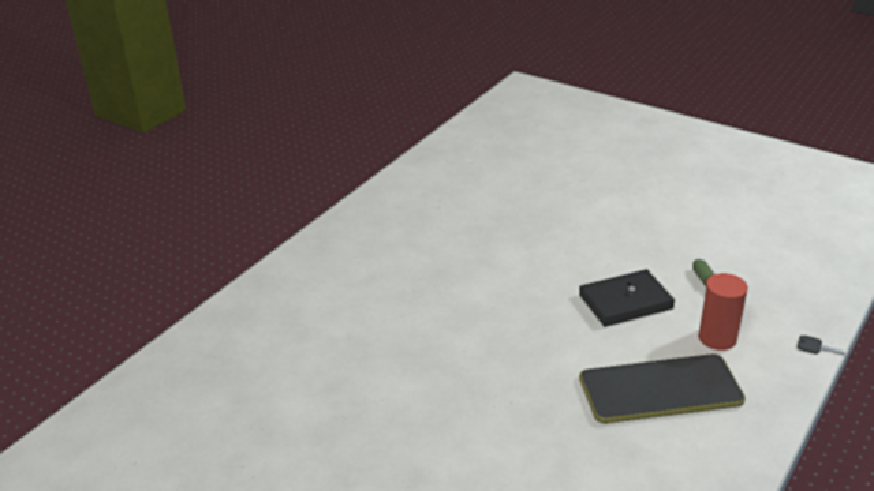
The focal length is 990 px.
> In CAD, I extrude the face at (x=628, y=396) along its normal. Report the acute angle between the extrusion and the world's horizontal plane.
90 deg
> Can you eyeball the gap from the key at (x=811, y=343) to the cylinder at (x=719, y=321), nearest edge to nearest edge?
0.060 meters
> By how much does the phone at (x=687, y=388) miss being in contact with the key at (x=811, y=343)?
0.085 meters
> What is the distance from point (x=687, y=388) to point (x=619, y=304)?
0.135 meters
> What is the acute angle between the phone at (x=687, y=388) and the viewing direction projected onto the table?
82 deg
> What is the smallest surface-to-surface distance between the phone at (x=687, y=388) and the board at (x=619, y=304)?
0.067 meters
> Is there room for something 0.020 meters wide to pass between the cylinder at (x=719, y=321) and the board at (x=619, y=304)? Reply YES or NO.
YES
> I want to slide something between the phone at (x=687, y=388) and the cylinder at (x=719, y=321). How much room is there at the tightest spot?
0.013 meters
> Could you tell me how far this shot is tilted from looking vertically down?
55 deg
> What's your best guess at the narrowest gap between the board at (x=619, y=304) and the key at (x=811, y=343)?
0.133 meters
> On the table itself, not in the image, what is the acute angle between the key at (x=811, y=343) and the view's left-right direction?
25 deg
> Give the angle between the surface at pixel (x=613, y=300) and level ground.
0 deg
